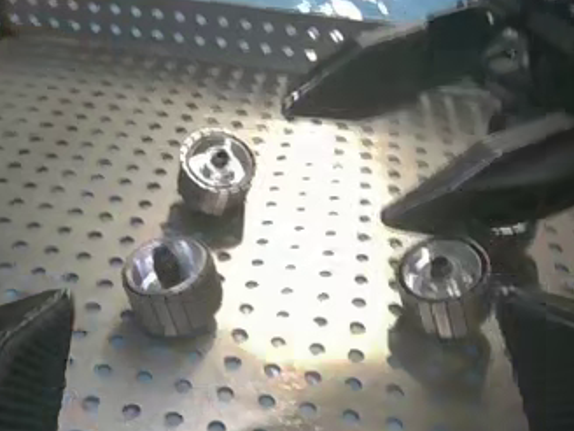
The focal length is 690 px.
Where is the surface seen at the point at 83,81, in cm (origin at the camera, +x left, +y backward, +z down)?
(13.5, -44.7, -8.9)

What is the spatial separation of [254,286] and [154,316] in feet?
0.176

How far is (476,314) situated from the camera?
28.4 centimetres

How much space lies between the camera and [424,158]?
15.68 inches

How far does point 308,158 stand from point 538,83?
0.548 ft

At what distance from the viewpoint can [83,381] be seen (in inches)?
9.83

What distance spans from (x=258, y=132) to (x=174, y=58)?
0.359 ft

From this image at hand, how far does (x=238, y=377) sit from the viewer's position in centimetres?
25.8

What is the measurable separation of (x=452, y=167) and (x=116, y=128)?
25.7cm

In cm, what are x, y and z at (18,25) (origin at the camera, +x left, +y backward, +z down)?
(19.8, -49.4, -14.0)

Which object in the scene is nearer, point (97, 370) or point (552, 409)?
point (552, 409)

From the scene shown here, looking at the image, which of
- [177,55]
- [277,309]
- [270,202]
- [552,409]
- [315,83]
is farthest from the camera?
[177,55]

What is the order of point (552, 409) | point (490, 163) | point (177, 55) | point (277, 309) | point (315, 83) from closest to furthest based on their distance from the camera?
point (552, 409) → point (490, 163) → point (315, 83) → point (277, 309) → point (177, 55)

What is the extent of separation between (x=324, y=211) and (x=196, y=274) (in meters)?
0.106

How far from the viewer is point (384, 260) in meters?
0.323

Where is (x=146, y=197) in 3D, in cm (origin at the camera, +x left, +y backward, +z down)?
(7.3, -35.0, -1.0)

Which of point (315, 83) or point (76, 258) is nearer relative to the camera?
point (315, 83)

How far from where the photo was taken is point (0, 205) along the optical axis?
335 millimetres

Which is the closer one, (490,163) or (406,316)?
(490,163)

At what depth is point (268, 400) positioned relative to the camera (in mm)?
252

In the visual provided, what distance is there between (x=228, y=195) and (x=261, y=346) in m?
0.085

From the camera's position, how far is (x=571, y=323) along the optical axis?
8.8 centimetres

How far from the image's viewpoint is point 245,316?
285 millimetres
